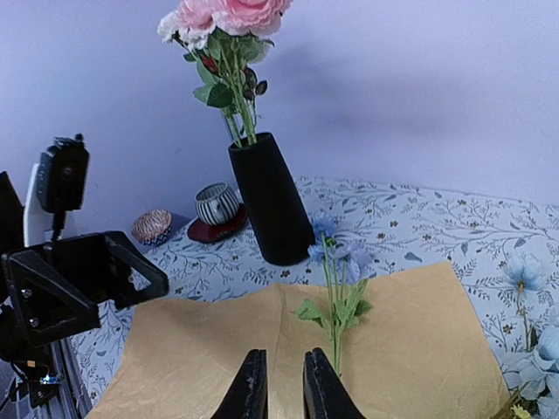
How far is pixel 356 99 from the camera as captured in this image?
58.5cm

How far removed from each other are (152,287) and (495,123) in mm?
547

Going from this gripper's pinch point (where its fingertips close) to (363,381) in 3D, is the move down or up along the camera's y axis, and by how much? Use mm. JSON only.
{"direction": "down", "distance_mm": 134}

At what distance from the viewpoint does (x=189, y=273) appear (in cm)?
55.8

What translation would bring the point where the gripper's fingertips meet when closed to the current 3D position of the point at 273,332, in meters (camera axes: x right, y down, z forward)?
(-0.010, 0.104, 0.259)

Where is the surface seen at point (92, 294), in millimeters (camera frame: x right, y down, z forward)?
(-159, 73, 208)

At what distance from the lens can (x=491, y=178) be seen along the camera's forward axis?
46.0 cm

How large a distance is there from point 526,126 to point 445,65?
17.4 cm

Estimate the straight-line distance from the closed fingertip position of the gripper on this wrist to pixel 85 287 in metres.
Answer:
0.20

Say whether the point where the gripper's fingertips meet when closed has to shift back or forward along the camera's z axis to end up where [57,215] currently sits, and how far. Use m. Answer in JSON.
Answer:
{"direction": "forward", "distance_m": 0.093}

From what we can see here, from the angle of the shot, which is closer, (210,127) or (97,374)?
(97,374)

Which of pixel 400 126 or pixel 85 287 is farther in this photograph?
pixel 400 126

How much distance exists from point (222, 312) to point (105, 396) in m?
0.23

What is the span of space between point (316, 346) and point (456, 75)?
0.48 metres

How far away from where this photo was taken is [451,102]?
449mm

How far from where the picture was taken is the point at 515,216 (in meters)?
0.40

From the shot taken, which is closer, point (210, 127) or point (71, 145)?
point (71, 145)

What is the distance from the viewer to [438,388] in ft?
0.77

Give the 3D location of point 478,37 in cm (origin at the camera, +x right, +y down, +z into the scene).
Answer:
(31.9, -27.6, 35.2)

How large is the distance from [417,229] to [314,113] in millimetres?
368

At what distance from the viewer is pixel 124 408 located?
298 mm

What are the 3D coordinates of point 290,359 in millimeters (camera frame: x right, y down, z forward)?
(11, 178, 319)

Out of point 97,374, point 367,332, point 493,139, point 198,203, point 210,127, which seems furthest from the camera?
point 210,127

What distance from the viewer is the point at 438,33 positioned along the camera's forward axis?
396mm

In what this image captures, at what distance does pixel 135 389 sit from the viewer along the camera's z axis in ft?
1.07

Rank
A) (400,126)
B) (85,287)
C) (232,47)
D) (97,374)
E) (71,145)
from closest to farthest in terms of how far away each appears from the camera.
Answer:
(71,145)
(85,287)
(232,47)
(97,374)
(400,126)

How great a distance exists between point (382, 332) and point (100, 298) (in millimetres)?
307
